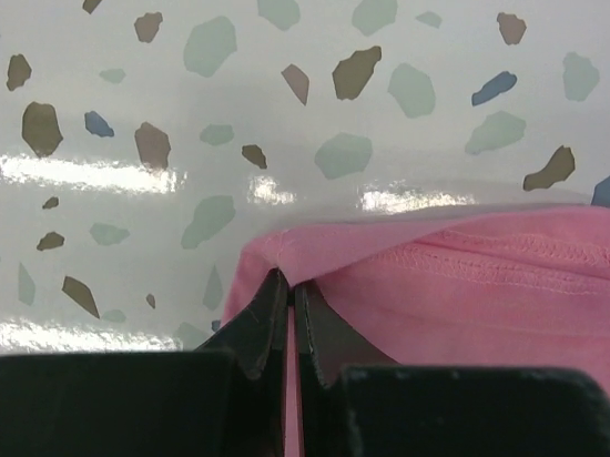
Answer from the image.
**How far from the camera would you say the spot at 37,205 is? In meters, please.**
0.152 meters

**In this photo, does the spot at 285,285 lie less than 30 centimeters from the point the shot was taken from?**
yes

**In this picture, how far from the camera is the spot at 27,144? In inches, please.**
5.9 inches

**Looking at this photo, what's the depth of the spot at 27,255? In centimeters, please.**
15.4 centimeters

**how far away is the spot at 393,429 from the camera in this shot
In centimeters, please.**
3.0 centimeters

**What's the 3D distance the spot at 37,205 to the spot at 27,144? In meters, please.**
0.022 meters

